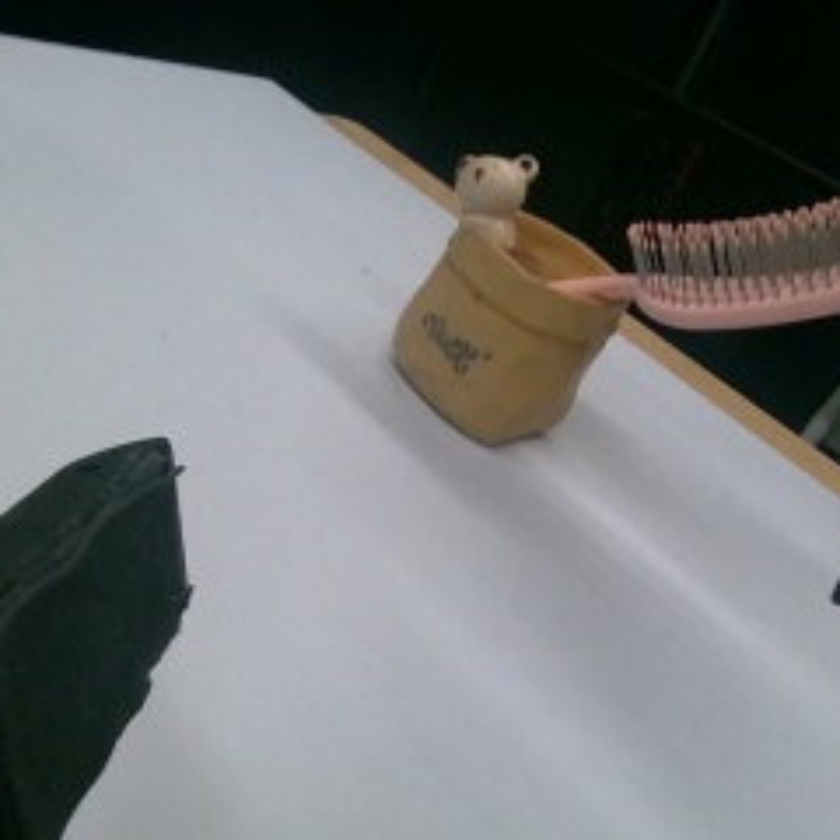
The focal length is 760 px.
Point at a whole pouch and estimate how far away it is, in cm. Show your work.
Pixel: (498, 344)
Edge pixels: (432, 271), (608, 341)
Apparent size = √((608 − 432)² + (341 − 271)²) = 189 px
Actual size ≈ 7.7 cm
Distance = focal length × actual size ÷ apparent size = 760 × 7.7 ÷ 189 = 31.0 cm
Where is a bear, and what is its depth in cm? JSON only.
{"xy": [491, 190], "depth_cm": 29.3}
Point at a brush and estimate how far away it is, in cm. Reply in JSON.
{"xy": [834, 246], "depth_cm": 22.3}
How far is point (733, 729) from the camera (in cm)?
24.4
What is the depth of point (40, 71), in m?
0.47
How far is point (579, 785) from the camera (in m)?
0.20
